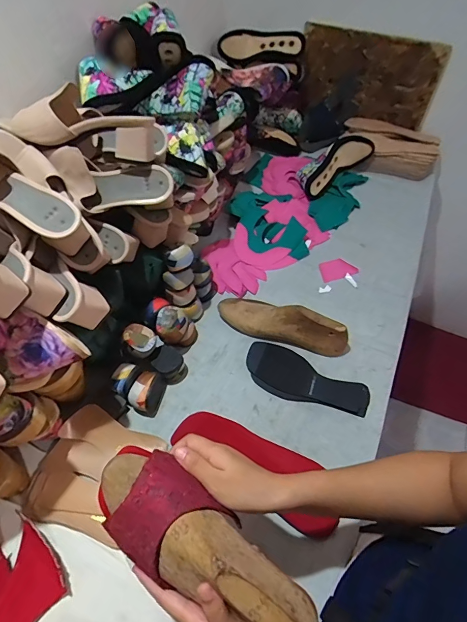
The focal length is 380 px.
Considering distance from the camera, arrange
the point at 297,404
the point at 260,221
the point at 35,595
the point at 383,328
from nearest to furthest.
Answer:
the point at 35,595
the point at 297,404
the point at 383,328
the point at 260,221

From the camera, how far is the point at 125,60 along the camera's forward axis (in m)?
0.692

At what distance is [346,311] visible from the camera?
758 millimetres

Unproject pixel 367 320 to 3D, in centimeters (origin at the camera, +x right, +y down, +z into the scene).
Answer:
(26.0, 1.8, 74.1)

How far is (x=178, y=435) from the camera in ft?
1.860

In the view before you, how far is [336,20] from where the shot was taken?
0.989 m

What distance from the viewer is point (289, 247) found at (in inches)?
33.65

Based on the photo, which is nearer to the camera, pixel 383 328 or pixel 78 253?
pixel 78 253

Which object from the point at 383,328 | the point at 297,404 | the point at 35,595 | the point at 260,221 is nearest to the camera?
the point at 35,595

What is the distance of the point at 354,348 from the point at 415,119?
822 millimetres

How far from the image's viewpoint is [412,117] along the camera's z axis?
43.94 inches

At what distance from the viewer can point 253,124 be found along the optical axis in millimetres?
1063

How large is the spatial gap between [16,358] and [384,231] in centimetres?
80.3

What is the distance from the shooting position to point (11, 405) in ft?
1.511

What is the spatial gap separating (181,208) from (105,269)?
206 mm

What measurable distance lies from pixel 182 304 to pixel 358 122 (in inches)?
32.06

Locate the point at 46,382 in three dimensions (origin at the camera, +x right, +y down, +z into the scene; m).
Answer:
(-0.252, 0.096, 0.513)

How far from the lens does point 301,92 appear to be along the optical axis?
1.140m

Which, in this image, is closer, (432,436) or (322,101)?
(322,101)

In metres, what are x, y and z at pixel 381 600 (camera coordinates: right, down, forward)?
(0.141, 0.276, 0.364)

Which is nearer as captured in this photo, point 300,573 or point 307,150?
point 300,573

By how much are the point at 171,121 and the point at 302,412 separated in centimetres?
60.2

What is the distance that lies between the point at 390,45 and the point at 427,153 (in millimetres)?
303
